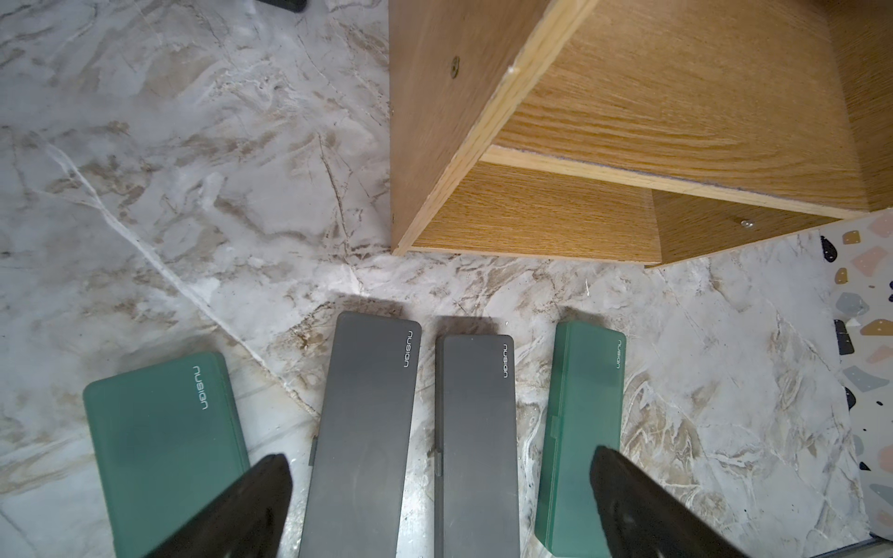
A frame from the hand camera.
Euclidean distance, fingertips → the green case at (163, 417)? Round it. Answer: The gap between the jaw tips and the green case at (163, 417) is about 21cm.
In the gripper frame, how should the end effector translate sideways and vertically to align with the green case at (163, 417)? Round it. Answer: In the end effector's frame, pointing the fingers straight at the green case at (163, 417) calls for a shift of 18cm left and 7cm down.
